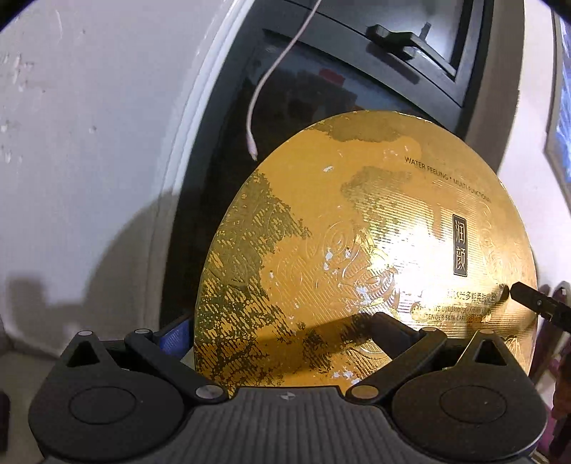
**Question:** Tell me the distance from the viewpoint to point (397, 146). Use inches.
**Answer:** 6.5 inches, roughly.

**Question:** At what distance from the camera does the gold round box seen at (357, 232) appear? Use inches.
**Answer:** That's 6.0 inches.

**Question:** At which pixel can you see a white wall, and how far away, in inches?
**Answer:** (89, 143), 9.2 inches

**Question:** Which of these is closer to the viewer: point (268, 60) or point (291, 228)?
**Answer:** Point (291, 228), it seems.

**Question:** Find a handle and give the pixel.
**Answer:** (403, 39)

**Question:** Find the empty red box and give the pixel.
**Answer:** I'd need a view that shows the empty red box, and this one doesn't.

